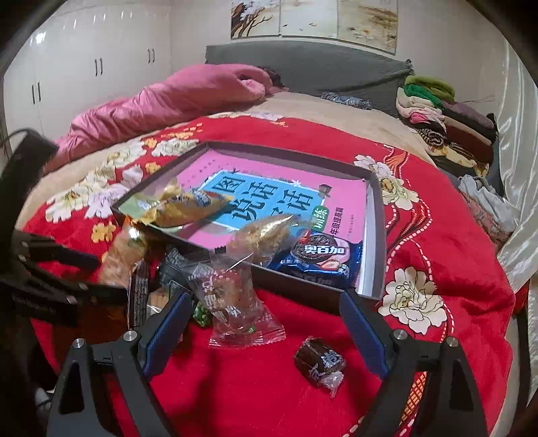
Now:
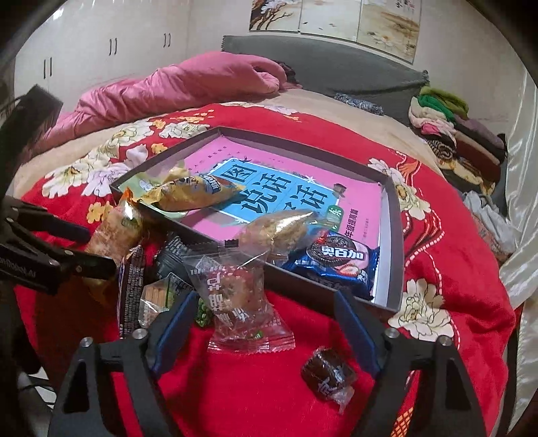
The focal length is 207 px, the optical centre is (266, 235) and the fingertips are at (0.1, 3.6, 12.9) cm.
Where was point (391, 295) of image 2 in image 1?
[375, 285]
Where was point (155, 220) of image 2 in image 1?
[156, 236]
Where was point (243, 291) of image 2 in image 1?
[233, 290]
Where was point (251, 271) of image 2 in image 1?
[239, 273]
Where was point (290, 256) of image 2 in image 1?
[275, 257]
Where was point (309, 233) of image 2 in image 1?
[293, 235]
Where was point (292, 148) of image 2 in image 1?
[278, 154]
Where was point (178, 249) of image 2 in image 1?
[176, 260]
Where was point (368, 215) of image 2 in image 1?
[353, 211]
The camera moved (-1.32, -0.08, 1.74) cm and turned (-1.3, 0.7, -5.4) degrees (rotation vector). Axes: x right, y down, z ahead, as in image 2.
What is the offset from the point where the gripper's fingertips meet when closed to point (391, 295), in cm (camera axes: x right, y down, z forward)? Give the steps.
Same point in image 1: (375, 285)
Lens distortion: too large to triangulate
Depth ~ 13.4 cm
Right of the camera ~ 9.7 cm
Down from the camera ~ 4.7 cm
From the fingertips = (right, down, depth) - fingertips = (9.7, 4.7, 13.4) - (0.1, 3.6, 12.9) = (9.6, 1.1, 0.5) cm
Would closing now pinch that exact spot? no
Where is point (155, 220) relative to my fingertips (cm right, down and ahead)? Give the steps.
Same point in image 1: (156, 236)
Lens distortion: too large to triangulate
Depth ~ 15.7 cm
Right of the camera ~ -9.4 cm
Down from the camera ~ -1.3 cm
From the fingertips = (right, down, depth) - fingertips = (-9.4, -1.3, 15.7) - (0.1, 3.6, 12.9) = (-9.5, -4.9, 2.8) cm
Would closing now pinch that exact spot? no
